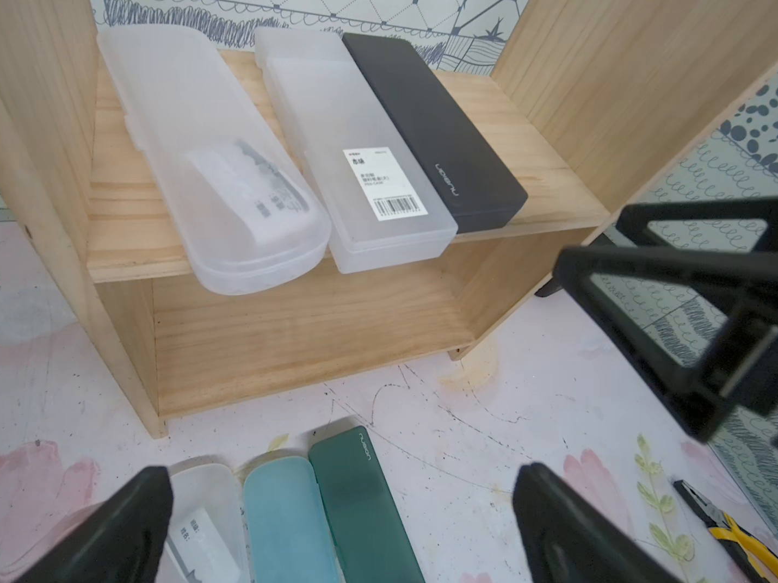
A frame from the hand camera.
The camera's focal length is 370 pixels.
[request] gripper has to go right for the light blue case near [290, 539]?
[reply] no
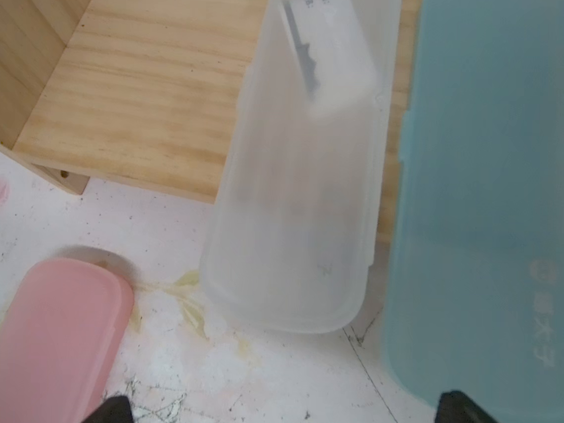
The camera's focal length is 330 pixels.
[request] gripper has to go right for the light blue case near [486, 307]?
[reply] yes
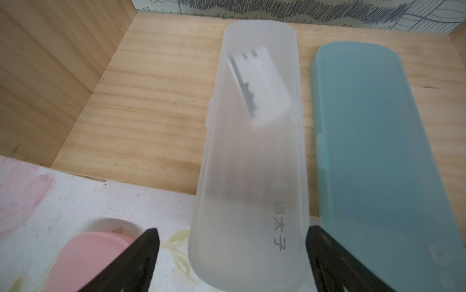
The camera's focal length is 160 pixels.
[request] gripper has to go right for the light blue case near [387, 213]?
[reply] yes
